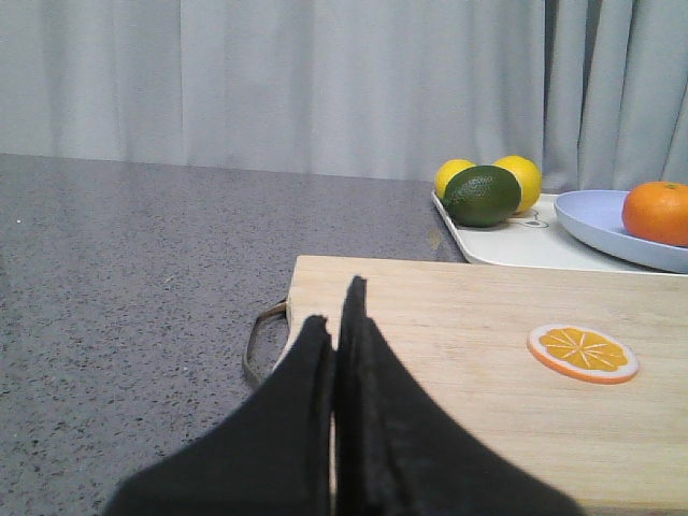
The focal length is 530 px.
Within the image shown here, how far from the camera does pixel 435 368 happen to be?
277 mm

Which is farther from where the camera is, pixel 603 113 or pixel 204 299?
pixel 603 113

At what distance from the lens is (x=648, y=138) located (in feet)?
2.512

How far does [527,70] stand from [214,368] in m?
0.610

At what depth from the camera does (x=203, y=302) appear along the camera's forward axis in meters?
0.365

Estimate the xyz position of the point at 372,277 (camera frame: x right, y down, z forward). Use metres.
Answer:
(0.020, 0.032, 0.385)

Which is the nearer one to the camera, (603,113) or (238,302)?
(238,302)

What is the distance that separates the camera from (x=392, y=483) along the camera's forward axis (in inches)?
2.41

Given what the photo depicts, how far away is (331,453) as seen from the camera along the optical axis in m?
0.099

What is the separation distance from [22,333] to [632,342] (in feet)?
1.192

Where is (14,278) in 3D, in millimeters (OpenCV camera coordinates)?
(-238, 32, 384)

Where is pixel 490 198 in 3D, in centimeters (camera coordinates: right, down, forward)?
(14.7, -3.6, 53.3)

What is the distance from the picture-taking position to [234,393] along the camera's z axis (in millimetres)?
269

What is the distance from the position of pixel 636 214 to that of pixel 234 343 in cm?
41.5

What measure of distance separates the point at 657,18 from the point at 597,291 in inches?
20.44

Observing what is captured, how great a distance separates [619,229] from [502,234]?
0.449 ft

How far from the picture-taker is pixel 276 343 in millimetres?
318

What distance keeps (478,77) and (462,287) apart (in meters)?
0.443

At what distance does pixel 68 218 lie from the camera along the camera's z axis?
1.711 feet

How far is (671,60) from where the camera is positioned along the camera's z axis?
0.726 meters

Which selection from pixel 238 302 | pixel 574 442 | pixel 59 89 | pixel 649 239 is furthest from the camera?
pixel 59 89

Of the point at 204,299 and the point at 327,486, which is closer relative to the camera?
the point at 327,486

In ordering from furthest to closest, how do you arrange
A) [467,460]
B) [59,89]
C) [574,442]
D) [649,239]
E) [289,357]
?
[59,89] → [649,239] → [574,442] → [289,357] → [467,460]
